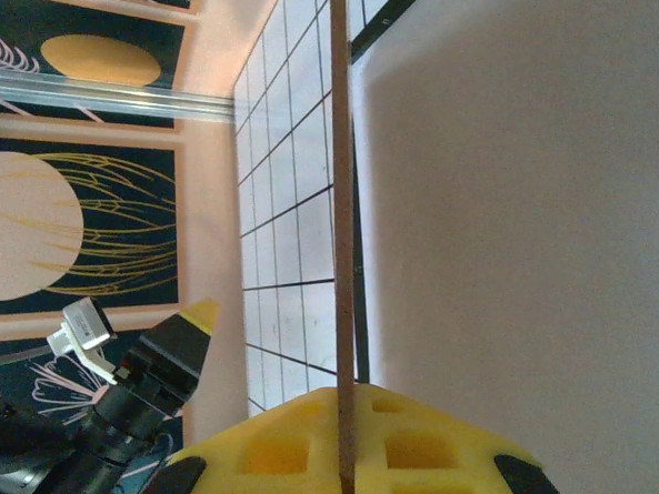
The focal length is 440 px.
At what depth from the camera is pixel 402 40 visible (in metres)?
0.343

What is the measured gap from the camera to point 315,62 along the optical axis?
50.1 centimetres

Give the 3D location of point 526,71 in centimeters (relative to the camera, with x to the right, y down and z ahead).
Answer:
(10.8, -9.6, 23.8)

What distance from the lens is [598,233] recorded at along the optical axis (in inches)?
8.01

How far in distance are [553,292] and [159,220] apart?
774 mm

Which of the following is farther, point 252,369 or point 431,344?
point 252,369

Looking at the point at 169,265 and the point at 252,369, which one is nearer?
the point at 252,369

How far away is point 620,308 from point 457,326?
0.112 metres

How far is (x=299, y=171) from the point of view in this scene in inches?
21.72

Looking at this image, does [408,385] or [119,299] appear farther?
[119,299]

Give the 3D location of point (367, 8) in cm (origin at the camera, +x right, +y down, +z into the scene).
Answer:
(3.4, -21.4, 39.2)

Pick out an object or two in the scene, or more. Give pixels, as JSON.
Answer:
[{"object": "board", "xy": [342, 198]}]

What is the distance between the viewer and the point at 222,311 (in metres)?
0.874

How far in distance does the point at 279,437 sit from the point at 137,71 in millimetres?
862

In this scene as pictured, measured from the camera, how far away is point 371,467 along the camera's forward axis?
61 mm

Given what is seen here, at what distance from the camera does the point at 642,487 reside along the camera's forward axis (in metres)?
0.186

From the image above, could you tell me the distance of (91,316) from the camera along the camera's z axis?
1.252ft

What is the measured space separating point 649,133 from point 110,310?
2.732 ft
